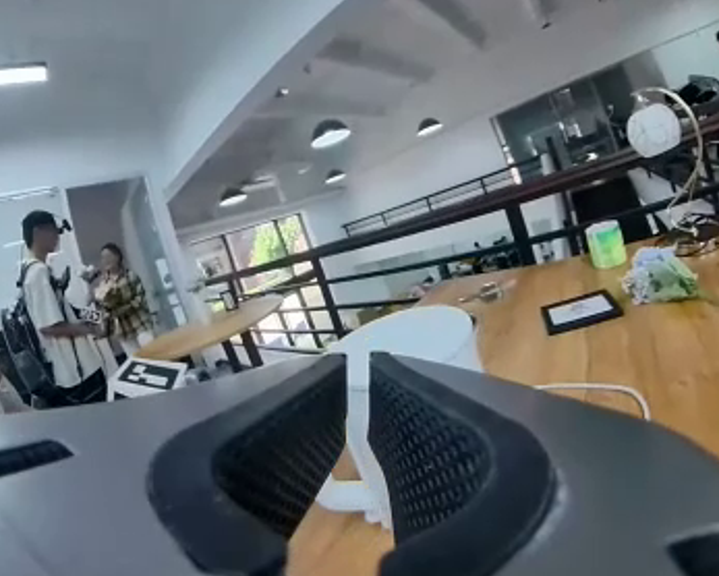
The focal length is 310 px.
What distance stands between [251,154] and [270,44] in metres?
4.035

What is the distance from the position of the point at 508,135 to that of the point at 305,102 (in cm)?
406.9

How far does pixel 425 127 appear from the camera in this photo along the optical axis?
5.466 metres

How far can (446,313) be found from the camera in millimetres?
299

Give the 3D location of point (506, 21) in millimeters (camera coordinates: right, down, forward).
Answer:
(2728, -4488, 3910)

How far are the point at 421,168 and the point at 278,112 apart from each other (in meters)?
3.234

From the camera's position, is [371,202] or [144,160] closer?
[144,160]

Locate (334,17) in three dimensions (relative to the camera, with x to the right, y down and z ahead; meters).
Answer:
(-0.125, -1.384, 1.223)

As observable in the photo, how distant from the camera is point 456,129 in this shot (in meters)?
5.605

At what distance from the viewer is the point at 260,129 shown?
479.4cm

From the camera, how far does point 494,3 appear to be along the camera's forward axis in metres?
3.322

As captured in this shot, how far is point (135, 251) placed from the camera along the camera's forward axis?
314.1cm

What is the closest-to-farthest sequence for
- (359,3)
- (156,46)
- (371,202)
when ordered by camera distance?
(359,3), (156,46), (371,202)

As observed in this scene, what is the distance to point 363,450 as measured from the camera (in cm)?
27.3

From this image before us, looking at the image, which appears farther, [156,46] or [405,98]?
[405,98]

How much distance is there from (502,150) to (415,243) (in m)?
2.539

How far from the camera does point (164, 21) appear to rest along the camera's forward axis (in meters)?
2.031

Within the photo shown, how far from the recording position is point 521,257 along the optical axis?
121.5 cm

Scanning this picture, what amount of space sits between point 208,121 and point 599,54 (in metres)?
6.276

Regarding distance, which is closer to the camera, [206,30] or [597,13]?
[206,30]

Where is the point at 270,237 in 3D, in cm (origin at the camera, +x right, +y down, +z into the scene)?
(-182.4, -98.7, 620.6)

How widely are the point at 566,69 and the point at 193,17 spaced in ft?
19.490

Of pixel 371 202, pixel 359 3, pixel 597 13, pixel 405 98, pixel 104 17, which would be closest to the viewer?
pixel 359 3
